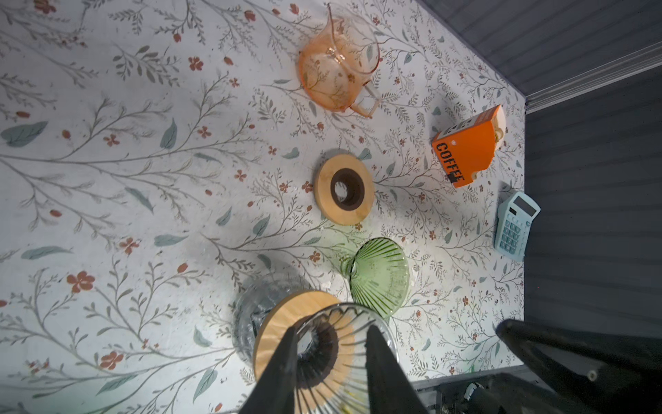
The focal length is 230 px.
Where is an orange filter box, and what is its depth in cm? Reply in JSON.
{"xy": [465, 145], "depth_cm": 43.5}
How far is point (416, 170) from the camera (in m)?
0.46
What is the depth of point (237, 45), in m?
0.31
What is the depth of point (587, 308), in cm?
56.9
